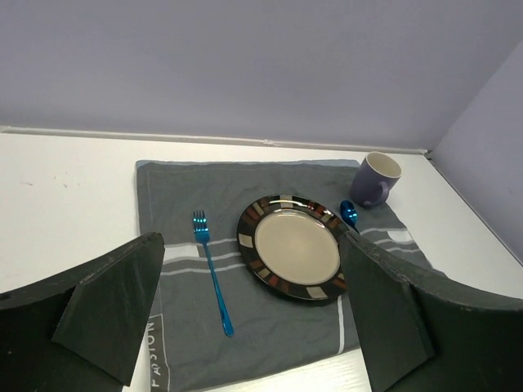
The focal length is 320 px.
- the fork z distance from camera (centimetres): 53
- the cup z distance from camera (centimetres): 63
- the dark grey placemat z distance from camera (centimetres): 45
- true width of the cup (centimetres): 8
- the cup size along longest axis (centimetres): 12
